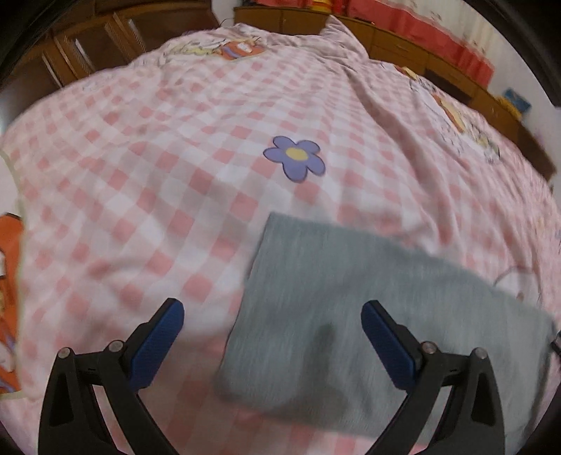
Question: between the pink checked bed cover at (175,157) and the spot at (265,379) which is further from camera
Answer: pink checked bed cover at (175,157)

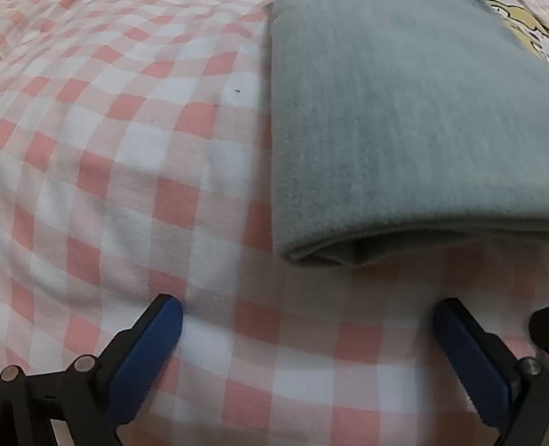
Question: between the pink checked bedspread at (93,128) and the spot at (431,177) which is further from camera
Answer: pink checked bedspread at (93,128)

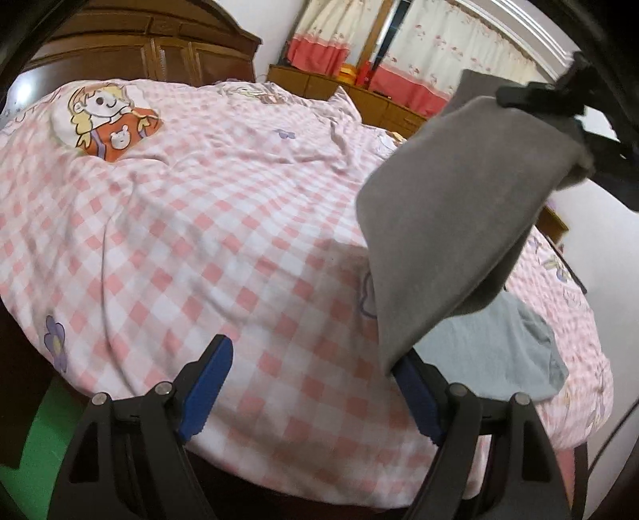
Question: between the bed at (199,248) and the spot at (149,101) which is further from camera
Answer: spot at (149,101)

